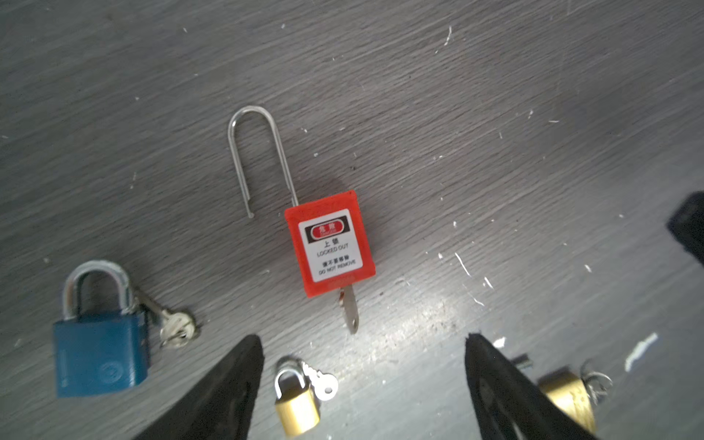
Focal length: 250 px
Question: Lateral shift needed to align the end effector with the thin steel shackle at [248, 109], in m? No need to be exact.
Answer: Maybe 0.06 m to the left.

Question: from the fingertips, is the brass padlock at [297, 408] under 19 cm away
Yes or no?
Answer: yes

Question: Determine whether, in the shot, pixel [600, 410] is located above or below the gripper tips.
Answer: Pixel [600, 410] appears below the gripper tips in the shot.

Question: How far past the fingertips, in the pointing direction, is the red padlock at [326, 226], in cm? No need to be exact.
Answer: The red padlock at [326, 226]: 5 cm.

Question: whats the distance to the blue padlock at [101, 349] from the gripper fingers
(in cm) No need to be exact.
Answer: Around 13 cm, I'd say.

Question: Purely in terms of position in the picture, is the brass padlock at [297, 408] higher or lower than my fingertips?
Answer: The brass padlock at [297, 408] is lower in the picture.

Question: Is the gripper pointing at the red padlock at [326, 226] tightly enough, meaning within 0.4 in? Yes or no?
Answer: no

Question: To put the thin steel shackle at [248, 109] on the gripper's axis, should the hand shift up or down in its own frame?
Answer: The gripper should go up.

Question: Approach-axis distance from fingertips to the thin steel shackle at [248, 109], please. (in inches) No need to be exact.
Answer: Approx. 4 in.

